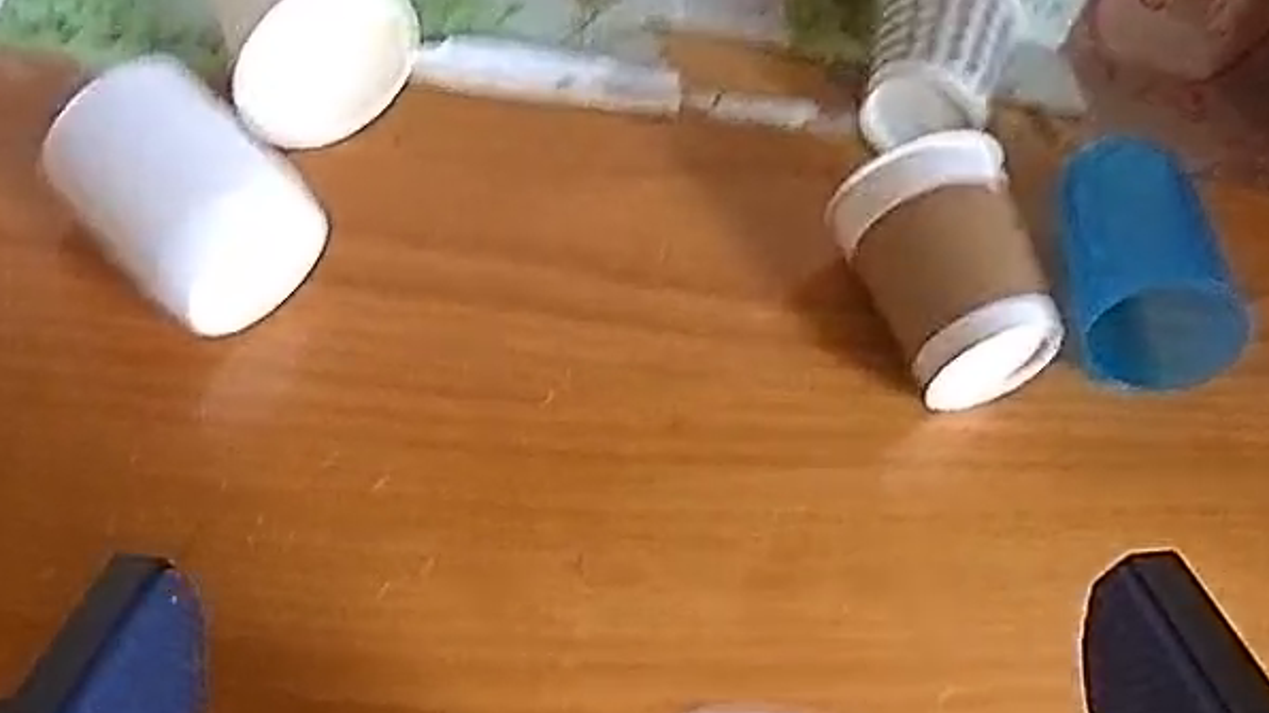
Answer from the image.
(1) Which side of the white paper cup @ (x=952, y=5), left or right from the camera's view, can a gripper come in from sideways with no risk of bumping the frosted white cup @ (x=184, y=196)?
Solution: right
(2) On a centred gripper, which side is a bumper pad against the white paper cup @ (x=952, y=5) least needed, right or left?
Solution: left
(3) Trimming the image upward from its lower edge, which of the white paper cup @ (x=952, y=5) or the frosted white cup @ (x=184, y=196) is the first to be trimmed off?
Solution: the frosted white cup
